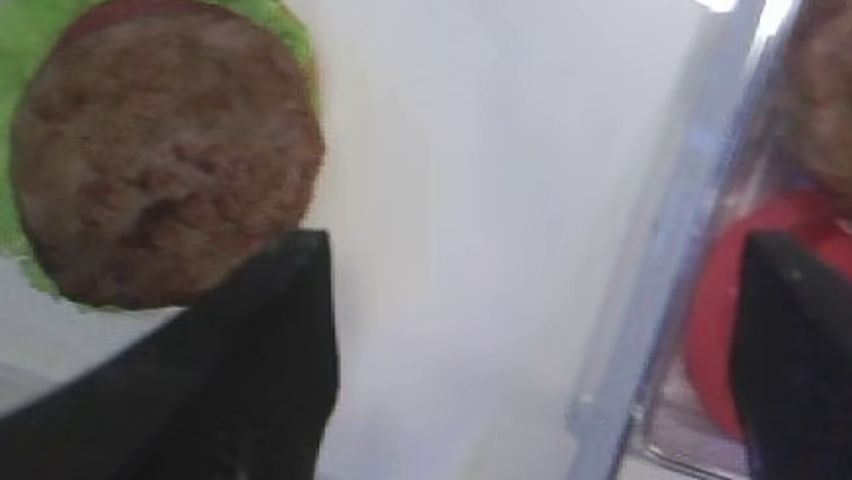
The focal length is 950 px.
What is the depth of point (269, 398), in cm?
9.8
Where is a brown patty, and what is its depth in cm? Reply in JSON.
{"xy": [169, 145], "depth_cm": 28.5}
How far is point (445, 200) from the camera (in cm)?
32.1
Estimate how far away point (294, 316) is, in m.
0.105
